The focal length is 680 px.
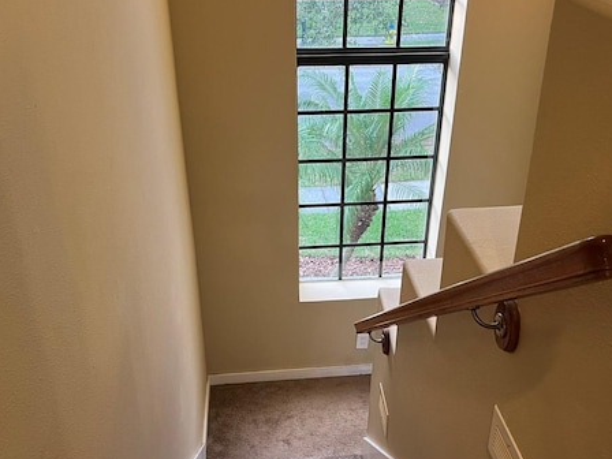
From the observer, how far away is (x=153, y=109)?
2.86 metres

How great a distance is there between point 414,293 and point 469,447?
69 cm

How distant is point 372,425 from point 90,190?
7.82 ft

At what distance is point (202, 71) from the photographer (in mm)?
3832

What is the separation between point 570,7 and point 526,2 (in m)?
2.91

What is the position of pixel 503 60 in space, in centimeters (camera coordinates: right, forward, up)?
(116, 398, 99)

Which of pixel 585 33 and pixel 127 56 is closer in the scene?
pixel 585 33

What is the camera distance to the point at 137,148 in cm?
244

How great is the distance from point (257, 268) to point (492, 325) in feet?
10.1

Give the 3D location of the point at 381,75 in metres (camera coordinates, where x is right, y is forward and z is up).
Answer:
(0.47, 4.21, 0.95)

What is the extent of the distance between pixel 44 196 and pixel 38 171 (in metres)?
0.06

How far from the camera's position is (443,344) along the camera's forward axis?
2067 millimetres

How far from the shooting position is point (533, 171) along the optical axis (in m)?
1.31

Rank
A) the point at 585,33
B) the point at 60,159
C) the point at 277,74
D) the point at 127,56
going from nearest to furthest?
the point at 585,33, the point at 60,159, the point at 127,56, the point at 277,74

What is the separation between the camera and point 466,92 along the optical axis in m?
4.06

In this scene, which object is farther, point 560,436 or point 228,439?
point 228,439

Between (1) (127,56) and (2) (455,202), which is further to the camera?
(2) (455,202)

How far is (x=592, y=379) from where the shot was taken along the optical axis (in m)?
1.18

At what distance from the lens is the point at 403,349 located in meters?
2.66

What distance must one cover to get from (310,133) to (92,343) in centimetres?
281

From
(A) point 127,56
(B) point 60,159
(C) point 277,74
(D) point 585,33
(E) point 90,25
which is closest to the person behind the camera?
(D) point 585,33

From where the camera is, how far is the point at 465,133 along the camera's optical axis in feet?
13.7

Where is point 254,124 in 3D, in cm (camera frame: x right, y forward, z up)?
(-30, 403, 62)
